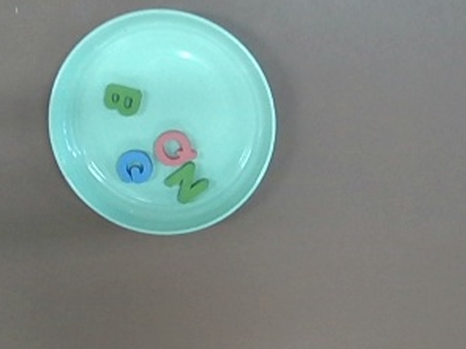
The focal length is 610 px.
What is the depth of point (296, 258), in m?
0.60
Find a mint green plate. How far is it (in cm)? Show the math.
Pixel: (152, 73)
Edge pixels: (81, 41), (242, 202)
Size in pixels = √((242 − 81)² + (202 − 41)²) = 228 px
Physical size ≈ 19.7 cm
Depth = focal length × physical size ÷ size in pixels = 610 × 19.7 ÷ 228 = 52.7 cm
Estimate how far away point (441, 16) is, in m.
0.54
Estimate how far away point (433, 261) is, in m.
0.60
